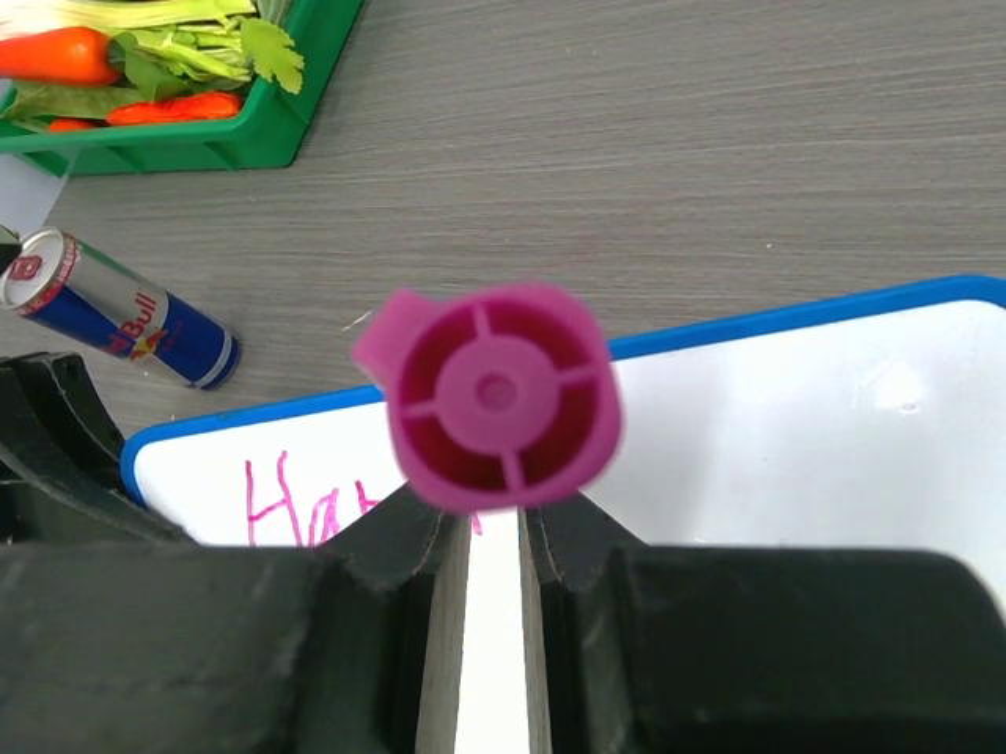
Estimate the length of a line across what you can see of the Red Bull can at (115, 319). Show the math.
True size ≈ 5.0 cm
Edge pixels: (102, 351), (136, 273)
Size in the image = √((136 − 102)² + (351 − 273)²) = 85 px
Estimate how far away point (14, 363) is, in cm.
23.7
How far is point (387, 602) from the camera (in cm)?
4.4
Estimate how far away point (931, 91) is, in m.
0.32
